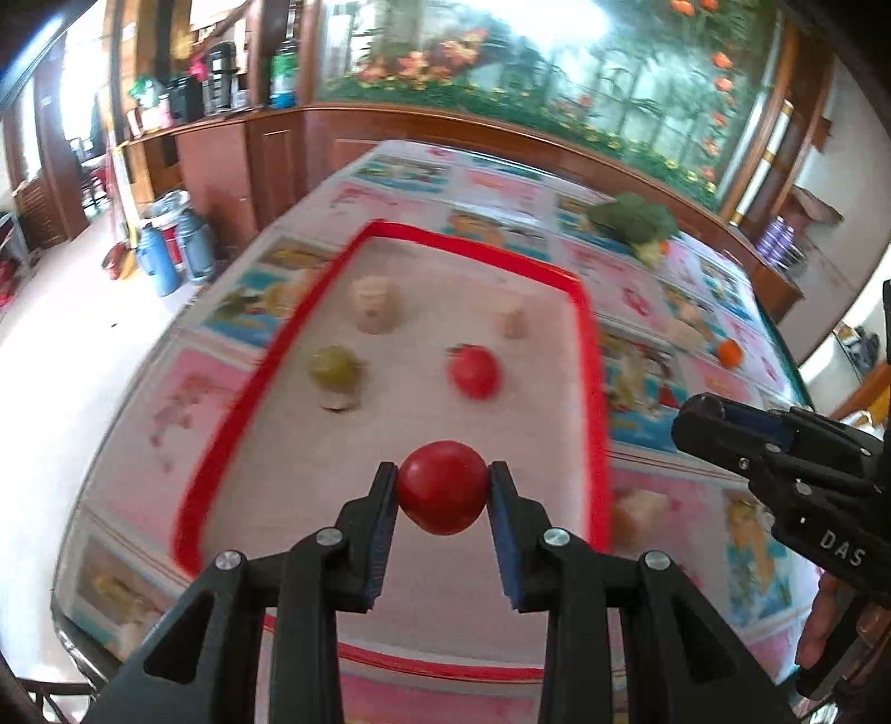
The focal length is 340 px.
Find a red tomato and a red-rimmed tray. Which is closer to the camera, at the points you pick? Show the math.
Red tomato: at (444, 478), depth ≈ 10.2 cm
Red-rimmed tray: at (243, 501), depth ≈ 14.9 cm
Comparison: 10.2 < 14.9
Answer: red tomato
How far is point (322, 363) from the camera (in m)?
0.188
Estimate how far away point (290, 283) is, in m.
0.248
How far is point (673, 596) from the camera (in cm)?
5.2
